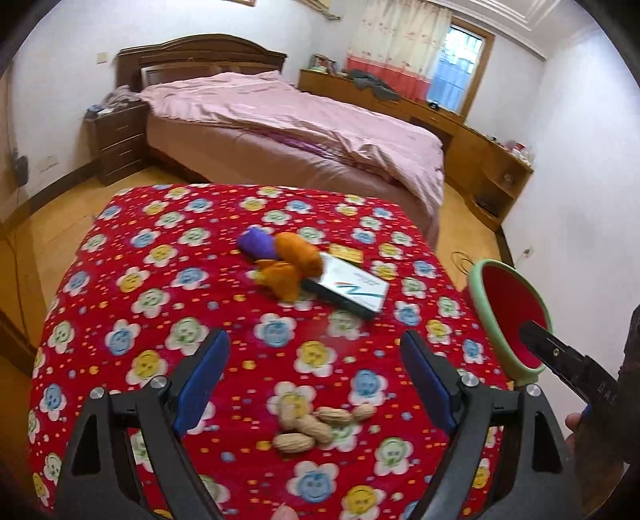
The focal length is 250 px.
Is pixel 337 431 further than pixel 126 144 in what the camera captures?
No

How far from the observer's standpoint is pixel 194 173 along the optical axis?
1243 mm

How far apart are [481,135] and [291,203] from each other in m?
2.961

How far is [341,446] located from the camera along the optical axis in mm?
161

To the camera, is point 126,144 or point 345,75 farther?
point 345,75

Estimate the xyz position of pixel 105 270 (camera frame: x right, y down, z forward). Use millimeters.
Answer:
(-257, 7, 217)

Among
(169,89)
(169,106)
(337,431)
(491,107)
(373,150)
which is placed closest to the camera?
(337,431)

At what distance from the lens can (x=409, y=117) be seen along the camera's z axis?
2528 millimetres

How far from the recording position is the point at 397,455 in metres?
0.160

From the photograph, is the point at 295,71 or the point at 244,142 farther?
the point at 295,71

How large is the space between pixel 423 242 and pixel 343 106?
6.602 feet

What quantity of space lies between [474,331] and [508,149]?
10.038ft

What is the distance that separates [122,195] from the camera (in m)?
0.324

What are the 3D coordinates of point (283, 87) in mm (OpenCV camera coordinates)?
(-343, -1827, 2044)

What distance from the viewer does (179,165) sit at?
1.281 m

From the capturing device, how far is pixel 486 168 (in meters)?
2.068

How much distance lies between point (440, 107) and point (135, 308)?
3.665 metres

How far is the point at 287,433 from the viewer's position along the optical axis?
0.162 meters

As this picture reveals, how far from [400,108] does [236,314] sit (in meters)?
3.250

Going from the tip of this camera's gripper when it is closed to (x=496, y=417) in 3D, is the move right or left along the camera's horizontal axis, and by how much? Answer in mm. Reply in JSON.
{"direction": "right", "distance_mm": 61}

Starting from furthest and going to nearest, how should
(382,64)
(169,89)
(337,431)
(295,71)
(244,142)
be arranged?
(295,71) > (382,64) > (169,89) > (244,142) > (337,431)

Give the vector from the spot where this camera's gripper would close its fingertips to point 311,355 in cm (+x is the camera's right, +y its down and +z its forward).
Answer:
(-0.5, 5.0, 9.0)

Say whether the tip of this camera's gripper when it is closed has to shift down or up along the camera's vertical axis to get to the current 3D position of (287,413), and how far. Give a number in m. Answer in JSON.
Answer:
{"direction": "down", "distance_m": 0.083}

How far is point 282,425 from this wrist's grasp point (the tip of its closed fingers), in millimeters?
101

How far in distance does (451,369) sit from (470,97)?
3711 millimetres

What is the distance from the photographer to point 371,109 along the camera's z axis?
2.672m

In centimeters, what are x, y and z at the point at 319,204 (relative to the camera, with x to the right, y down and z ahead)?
(0.4, -10.5, 41.9)
